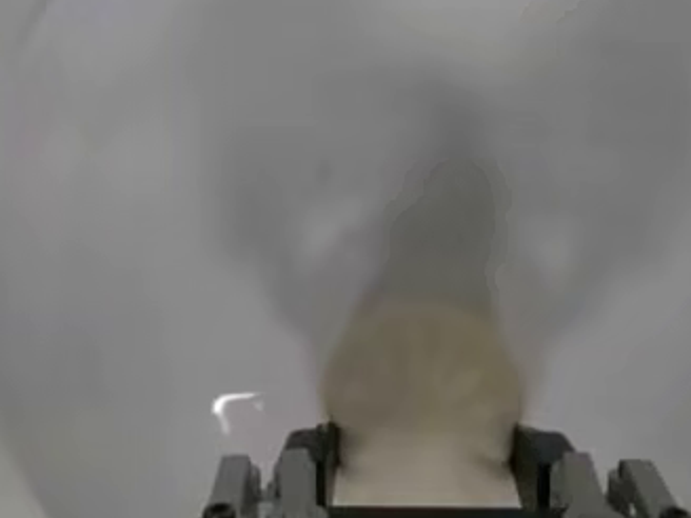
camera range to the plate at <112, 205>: 10.1 inches.
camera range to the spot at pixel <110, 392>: 10.2 inches.
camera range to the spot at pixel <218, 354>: 10.4 inches.
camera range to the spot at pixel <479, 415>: 8.8 inches.
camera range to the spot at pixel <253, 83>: 10.2 inches.
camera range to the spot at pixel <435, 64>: 10.3 inches.
